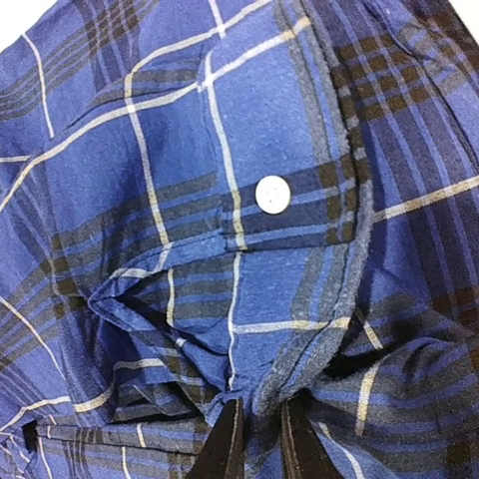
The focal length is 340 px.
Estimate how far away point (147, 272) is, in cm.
13.4
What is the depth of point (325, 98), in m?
0.101
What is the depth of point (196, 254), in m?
0.134
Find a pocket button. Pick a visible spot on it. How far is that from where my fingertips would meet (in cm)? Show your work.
Where the fingertips would meet: at (261, 413), depth ≈ 9.3 cm
Pocket button: at (272, 194), depth ≈ 11.3 cm
Ahead = object depth - fingertip depth = 11.3 - 9.3 = 2.0 cm
Right of the fingertips ≈ 0.4 cm
Down from the fingertips ≈ -6.7 cm
Total distance = sqrt(ahead^2 + right^2 + down^2) = sqrt(2.0^2 + 0.4^2 + (-6.7)^2) = 7.0 cm
